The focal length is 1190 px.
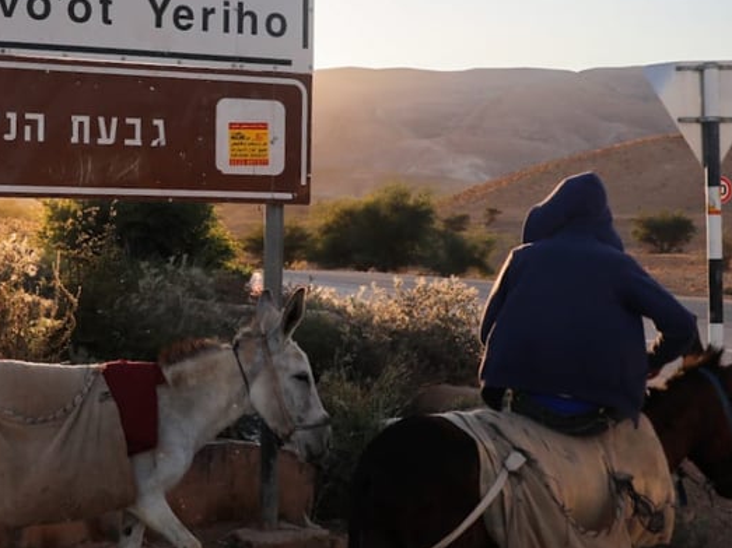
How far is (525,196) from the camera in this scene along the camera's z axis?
227ft

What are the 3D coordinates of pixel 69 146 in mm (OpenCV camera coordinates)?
(-1649, -717, 6509)

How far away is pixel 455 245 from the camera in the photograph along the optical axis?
36.7m

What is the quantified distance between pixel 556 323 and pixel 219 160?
3.03m

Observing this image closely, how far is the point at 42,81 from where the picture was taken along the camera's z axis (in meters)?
6.46

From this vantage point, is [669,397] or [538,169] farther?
[538,169]

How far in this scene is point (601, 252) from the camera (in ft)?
14.7

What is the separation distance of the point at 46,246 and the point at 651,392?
7.76 m

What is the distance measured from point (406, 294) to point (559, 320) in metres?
6.77

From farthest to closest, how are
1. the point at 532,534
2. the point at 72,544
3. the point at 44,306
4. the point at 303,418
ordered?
1. the point at 44,306
2. the point at 72,544
3. the point at 303,418
4. the point at 532,534

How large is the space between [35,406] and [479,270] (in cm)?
3132

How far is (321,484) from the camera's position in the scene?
7.29 m

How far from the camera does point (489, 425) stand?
440 centimetres

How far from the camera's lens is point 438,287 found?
11208mm

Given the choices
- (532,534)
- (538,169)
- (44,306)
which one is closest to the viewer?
(532,534)

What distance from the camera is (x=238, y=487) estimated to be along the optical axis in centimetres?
702

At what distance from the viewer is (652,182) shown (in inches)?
2794

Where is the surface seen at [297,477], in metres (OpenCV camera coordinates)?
(-0.40, 1.19, 6.99)

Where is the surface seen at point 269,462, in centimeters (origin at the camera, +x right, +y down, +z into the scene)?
(-54, 104, 662)

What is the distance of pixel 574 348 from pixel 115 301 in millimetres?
5376

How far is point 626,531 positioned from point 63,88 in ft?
12.6

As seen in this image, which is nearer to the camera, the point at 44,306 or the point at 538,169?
the point at 44,306

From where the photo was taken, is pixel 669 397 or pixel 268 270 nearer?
pixel 669 397
